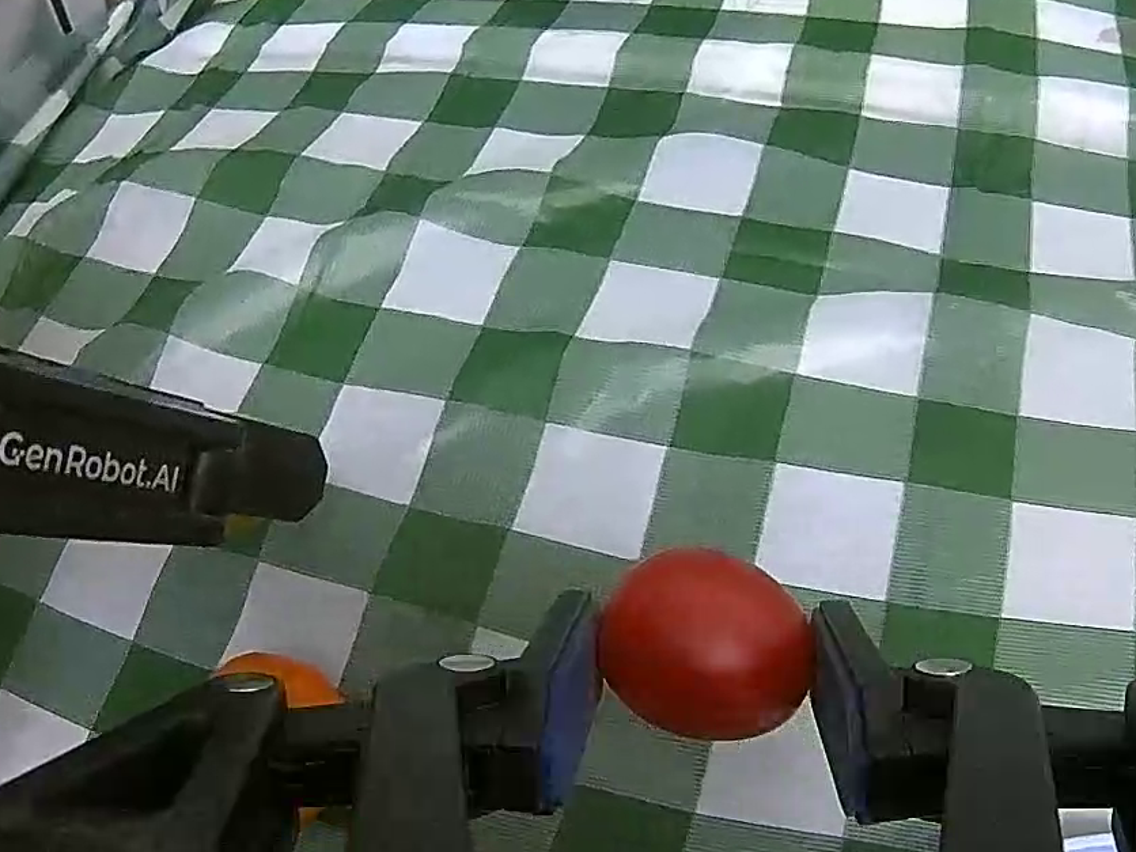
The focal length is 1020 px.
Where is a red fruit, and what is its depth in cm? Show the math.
Pixel: (705, 642)
Opposite edges: (706, 549), (706, 741)
Apparent size = 741 - 549 = 192 px
Real size ≈ 2.7 cm
Distance = focal length * real size / apparent size = 1020 * 2.7 / 192 = 14.3 cm
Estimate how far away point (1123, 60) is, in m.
0.349
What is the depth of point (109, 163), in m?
0.339
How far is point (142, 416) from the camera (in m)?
0.115
